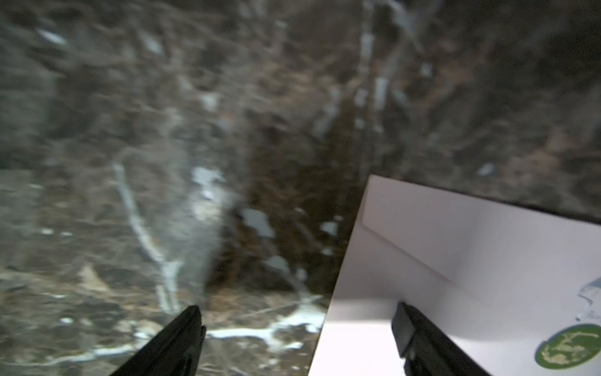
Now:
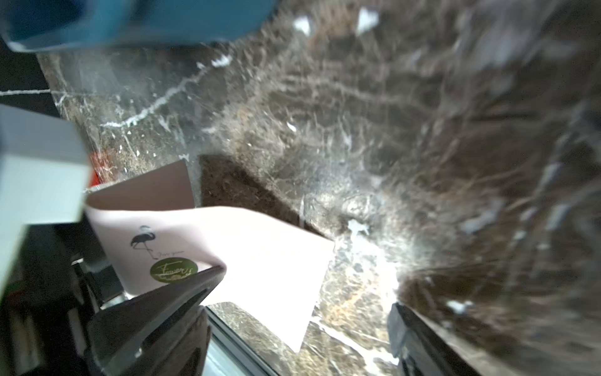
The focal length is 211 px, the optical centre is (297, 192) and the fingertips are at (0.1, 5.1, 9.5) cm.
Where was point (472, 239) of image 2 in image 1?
[325, 144]
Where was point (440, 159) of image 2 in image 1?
[272, 50]
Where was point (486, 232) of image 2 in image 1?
[335, 131]
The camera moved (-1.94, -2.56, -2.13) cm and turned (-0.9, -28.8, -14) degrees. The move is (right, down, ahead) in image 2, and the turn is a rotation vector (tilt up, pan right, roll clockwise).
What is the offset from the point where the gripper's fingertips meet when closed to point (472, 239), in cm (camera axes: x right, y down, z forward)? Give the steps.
Same point in image 1: (325, 144)
Lens distortion: small, but non-square pixels can throw off triangulation
Depth ≈ 7.8 cm
Right of the camera = (x - centre x) * depth / focal length = (472 - 297) * 7.8 / 211 = 6.5 cm
Down from the camera = (y - centre y) * depth / focal length = (239 - 192) * 7.8 / 211 = 1.7 cm
Offset = (right, down, depth) - fingertips = (6.5, 1.7, 7.8) - (0.1, 5.1, 9.5) = (6.4, -3.4, -1.7) cm
Between the fingers? no
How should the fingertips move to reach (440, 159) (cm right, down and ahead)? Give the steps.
Same point in image 1: (272, 50)
Lens distortion: small
Corrected for the turn = (272, 50) rotated by (0.9, 28.8, 14) degrees = (424, 40)
Shift in y = 40 - 159 = -119 px
Pixels from centre = 40 - 192 = -152 px
Depth = (focal length * move down - pixels from centre * move ahead) / shift = (211 * (-2.56) - (-152) * (-2.13)) / (-119) = (-540.16 - 323.76) / (-119) = -863.92 / (-119) = 7.3 cm
Right of the camera = (x - centre x) * depth / focal length = (440 - 297) * 7.3 / 211 = 4.9 cm
Down from the camera = (y - centre y) * depth / focal length = (159 - 192) * 7.3 / 211 = -1.1 cm
Offset = (right, down, depth) - fingertips = (4.9, -1.1, 7.3) - (0.1, 5.1, 9.5) = (4.8, -6.2, -2.2) cm
Between the fingers? no
